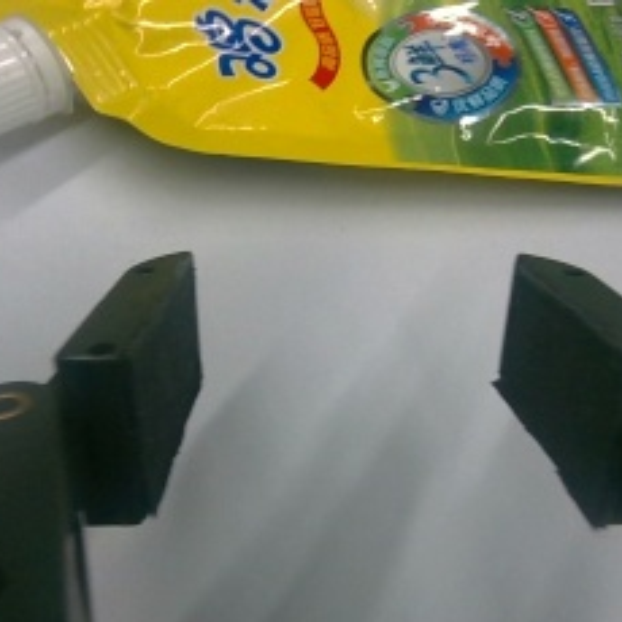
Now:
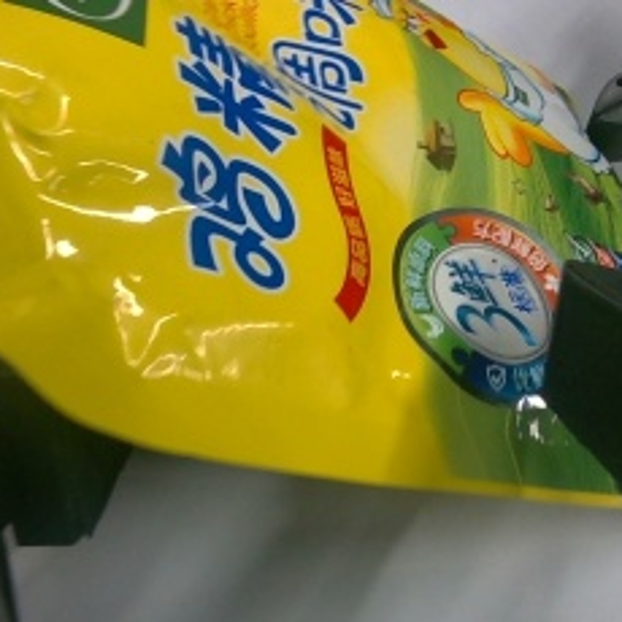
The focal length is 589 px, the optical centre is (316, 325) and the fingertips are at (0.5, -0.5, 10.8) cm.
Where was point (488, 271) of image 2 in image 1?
[438, 45]
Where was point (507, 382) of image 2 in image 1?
[448, 108]
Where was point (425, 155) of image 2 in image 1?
out of view
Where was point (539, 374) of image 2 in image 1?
[475, 100]
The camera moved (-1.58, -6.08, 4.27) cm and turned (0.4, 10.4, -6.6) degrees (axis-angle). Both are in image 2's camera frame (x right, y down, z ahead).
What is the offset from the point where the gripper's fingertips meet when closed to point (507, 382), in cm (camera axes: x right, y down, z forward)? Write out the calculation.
Same point in image 1: (448, 108)
Lens distortion: small
Corrected for the turn = (448, 108) rotated by (-0.4, -10.4, 6.6) degrees = (362, 128)
Parallax in y = 128 - 382 = -254 px
Pixels from centre = 128 - 325 = -197 px
Depth = (focal length * move down - pixels from centre * move ahead) / parallax = (589 * (-6.08) - (-197) * 4.27) / (-254) = (-3581.12 - (-841.19)) / (-254) = -2739.93 / (-254) = 10.8 cm
Right of the camera = (x - centre x) * depth / focal length = (507 - 316) * 10.8 / 589 = 3.5 cm
Down from the camera = (y - centre y) * depth / focal length = (382 - 325) * 10.8 / 589 = 1.0 cm
From the fingertips = (right, down, depth) - fingertips = (3.5, 1.0, 10.8) - (0.5, -0.5, 10.8) = (3.0, 1.5, 0.0) cm
Between the fingers? maybe
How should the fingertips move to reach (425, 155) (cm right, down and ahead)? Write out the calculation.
Same point in image 1: out of view, so can't triangulate
Estimated depth ~ 12.0 cm
Right of the camera = (x - centre x) * depth / focal length = (425 - 316) * 12.0 / 589 = 2.2 cm
Down from the camera = (y - centre y) * depth / focal length = (155 - 325) * 12.0 / 589 = -3.5 cm
From the fingertips = (right, down, depth) - fingertips = (2.2, -3.5, 12.0) - (0.5, -0.5, 10.8) = (1.7, -3.0, 1.2) cm
Between the fingers? no
